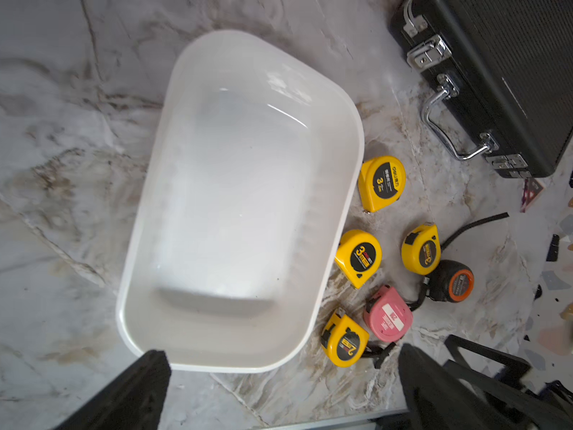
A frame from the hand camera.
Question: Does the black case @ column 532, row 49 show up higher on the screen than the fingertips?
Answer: Yes.

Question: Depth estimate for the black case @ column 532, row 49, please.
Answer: 27.4 centimeters.

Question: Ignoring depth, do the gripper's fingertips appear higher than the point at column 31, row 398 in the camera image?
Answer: Yes.

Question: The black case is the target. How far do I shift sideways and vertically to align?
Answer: 28.2 centimeters to the right, 13.0 centimeters up.

